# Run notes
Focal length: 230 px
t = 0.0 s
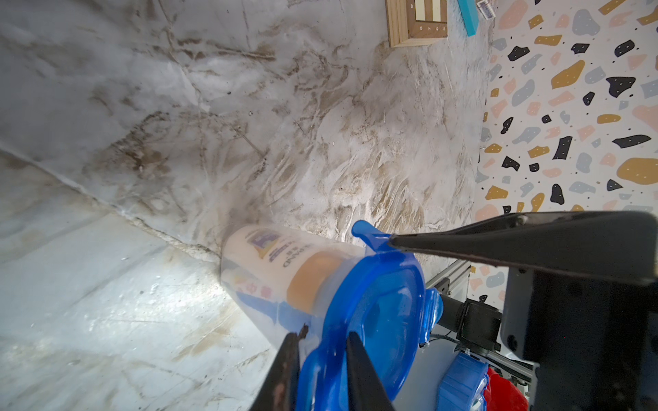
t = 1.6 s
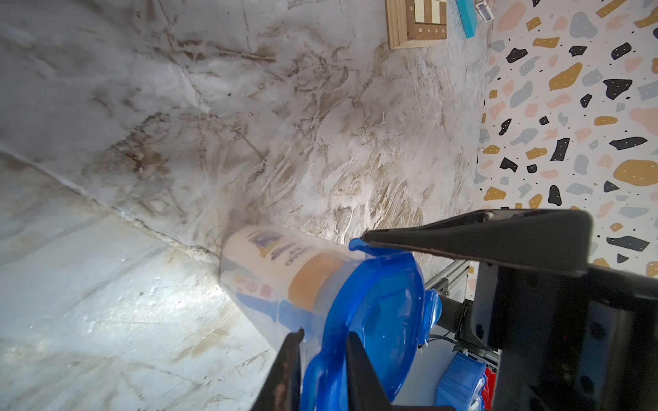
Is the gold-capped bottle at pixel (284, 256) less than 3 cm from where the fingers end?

nope

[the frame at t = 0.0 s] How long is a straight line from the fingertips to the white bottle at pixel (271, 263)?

The gap from the gripper tips to the white bottle at pixel (271, 263) is around 6.5 cm.

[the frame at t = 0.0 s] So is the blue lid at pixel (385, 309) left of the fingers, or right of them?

To grasp the blue lid at pixel (385, 309), the jaws have to slide right.

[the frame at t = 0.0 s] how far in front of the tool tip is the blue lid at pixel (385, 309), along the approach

Along where the gripper points, the separation between its tips and the blue lid at pixel (385, 309) is 2.5 cm.

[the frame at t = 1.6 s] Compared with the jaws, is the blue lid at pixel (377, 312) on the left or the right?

To grasp the blue lid at pixel (377, 312), the jaws have to slide right.

